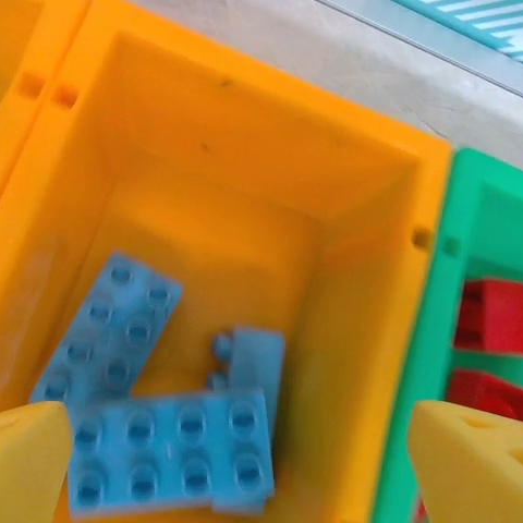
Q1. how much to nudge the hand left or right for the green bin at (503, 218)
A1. 9.7 centimetres to the right

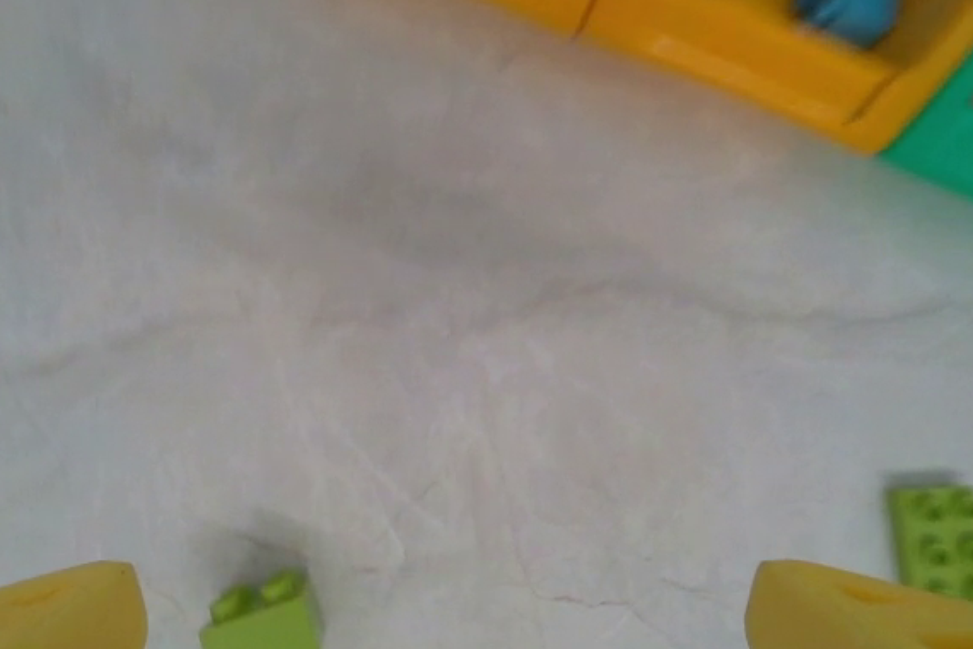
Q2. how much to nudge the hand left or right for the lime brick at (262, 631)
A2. 5.3 centimetres to the left

